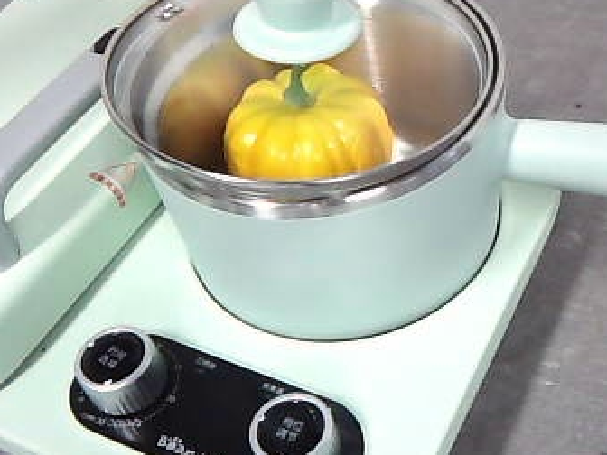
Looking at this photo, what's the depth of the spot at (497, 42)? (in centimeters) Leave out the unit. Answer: 33.6
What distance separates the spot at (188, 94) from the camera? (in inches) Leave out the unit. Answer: 15.1
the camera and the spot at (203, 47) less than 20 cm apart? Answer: No
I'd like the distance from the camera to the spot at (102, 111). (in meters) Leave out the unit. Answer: 0.403
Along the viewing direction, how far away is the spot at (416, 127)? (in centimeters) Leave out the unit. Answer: 39.8
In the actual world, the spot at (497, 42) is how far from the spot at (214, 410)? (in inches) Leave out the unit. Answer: 7.5
